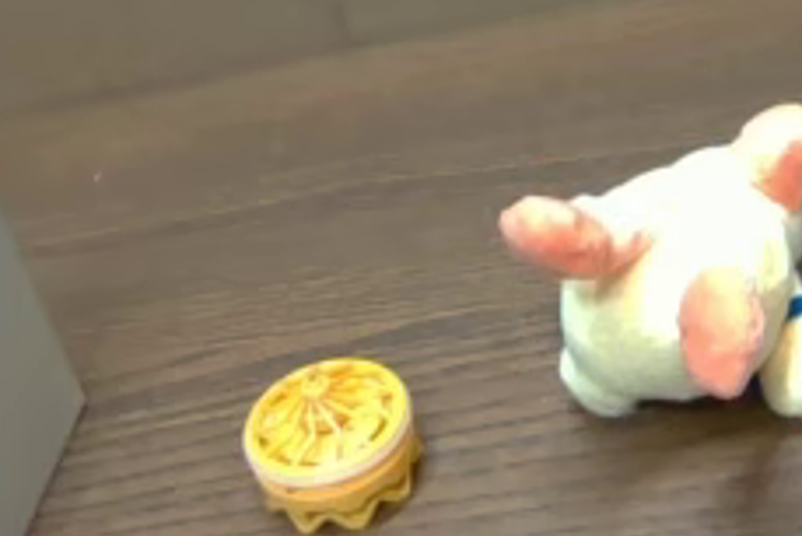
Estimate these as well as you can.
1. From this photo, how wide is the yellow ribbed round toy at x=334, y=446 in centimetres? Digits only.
4.7
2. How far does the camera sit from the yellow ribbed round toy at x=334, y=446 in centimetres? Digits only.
33.2
